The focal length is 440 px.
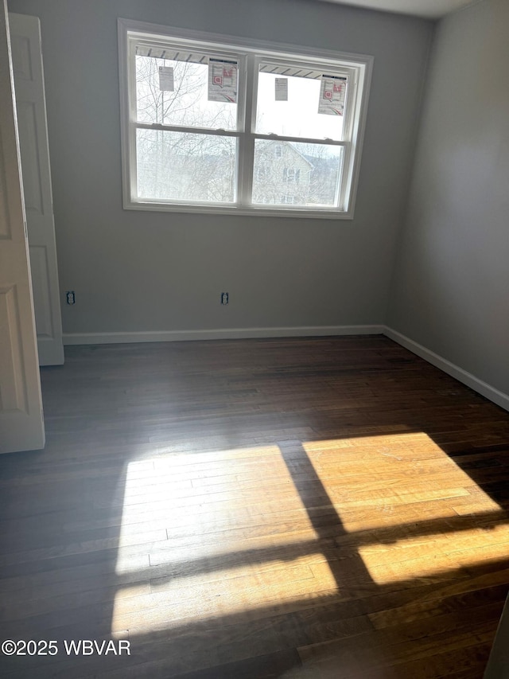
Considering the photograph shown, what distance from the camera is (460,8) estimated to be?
11.6 feet

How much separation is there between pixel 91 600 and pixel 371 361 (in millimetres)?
2945

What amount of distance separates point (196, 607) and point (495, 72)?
3895 millimetres

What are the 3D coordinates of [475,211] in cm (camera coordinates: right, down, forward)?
(173, -100, 347)

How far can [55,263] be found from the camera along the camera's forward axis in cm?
318

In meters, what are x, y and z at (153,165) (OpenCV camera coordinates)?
(-0.84, -1.45, 3.71)

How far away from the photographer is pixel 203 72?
142 inches

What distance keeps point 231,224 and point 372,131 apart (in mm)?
1554

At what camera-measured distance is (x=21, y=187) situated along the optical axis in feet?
6.69

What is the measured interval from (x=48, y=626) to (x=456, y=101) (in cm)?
432

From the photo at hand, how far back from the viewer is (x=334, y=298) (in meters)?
4.45

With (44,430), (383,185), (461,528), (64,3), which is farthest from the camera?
(383,185)

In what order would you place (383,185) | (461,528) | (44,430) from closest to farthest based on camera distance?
(461,528) < (44,430) < (383,185)

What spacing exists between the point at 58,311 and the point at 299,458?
82.4 inches

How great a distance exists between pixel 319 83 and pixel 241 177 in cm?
106

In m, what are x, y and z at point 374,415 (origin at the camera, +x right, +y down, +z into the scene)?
(0.80, 0.51, 2.94)

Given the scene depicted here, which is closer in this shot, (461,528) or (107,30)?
(461,528)

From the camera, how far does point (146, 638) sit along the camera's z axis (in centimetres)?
141

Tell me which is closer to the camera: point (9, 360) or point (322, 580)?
point (322, 580)

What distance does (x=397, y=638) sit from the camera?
4.80 ft

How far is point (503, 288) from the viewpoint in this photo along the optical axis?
324 cm

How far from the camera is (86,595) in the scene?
1.54 m

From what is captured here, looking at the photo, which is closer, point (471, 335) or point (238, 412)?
point (238, 412)
